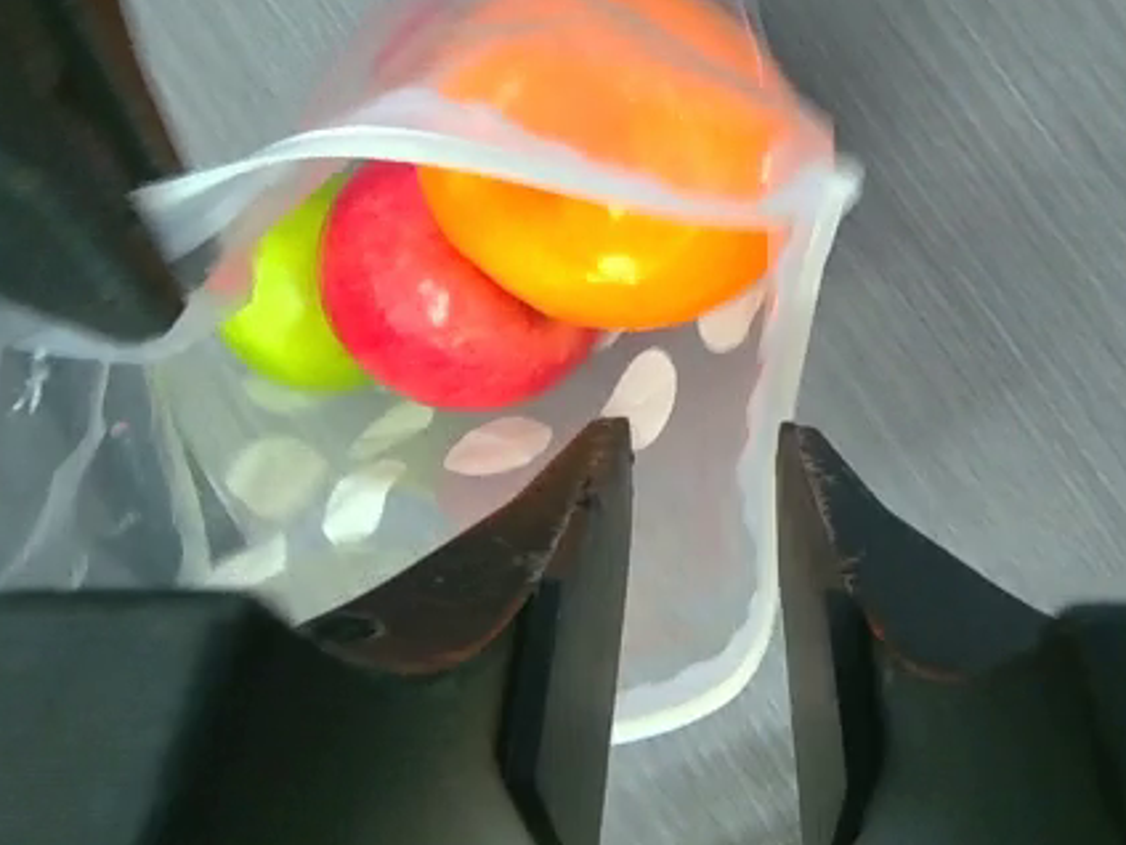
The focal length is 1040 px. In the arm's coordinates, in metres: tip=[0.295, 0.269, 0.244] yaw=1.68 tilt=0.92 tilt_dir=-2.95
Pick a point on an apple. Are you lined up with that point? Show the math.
Apple: at (423, 320)
Spot straight below the gripper: (778, 399)
Offset right in the picture ≈ -0.083 m
Offset up in the picture ≈ 0.022 m
Picture right, in the arm's axes = (cos(yaw), sin(yaw)) = (cos(1.68), sin(1.68)) = (-0.109, 0.994)
Picture up, in the arm's axes = (-sin(yaw), cos(yaw)) = (-0.994, -0.109)
Move = offset right × picture right + offset up × picture up = -0.083 × (-0.109, 0.994) + 0.022 × (-0.994, -0.109) = (-0.013, -0.085) m
New position = tip + move = (0.295, 0.269) + (-0.013, -0.085) = (0.282, 0.184) m
Distance to move = √((-0.013)² + (-0.085)²) = 0.086 m
Lined up (within 0.02 m)? 0.086 ≥ 0.02, so no
